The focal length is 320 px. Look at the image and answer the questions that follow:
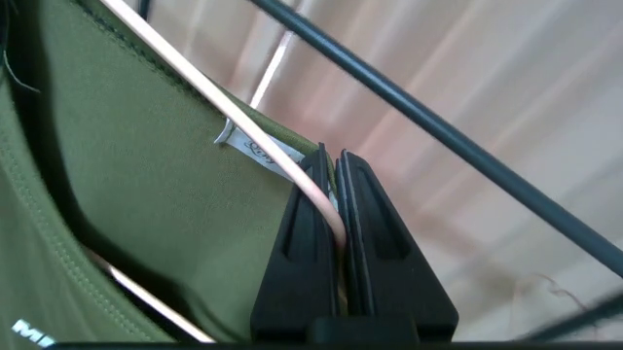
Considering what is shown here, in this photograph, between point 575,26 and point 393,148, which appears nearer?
point 575,26

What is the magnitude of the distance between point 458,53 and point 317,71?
0.851ft

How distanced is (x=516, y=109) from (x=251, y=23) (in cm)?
52.2

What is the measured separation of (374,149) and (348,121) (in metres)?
0.081

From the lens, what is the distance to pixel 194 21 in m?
0.694

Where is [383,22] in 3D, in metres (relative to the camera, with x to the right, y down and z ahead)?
(0.125, -0.267, 0.544)

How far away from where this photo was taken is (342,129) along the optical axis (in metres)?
0.678

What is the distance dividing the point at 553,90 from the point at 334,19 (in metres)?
0.390

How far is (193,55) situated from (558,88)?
727mm

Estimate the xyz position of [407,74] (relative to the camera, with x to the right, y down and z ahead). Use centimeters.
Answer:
(17.6, -18.7, 57.4)

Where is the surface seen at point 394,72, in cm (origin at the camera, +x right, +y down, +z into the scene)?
(15.5, -19.2, 57.9)

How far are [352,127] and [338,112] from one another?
45mm

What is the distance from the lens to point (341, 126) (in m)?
0.676

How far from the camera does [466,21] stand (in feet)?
1.726

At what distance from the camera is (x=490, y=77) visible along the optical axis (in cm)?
53.8

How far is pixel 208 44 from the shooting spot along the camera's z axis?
699 millimetres

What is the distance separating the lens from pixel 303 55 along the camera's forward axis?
632 mm

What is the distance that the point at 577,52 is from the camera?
1.596 feet

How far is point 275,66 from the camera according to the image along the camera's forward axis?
670 millimetres
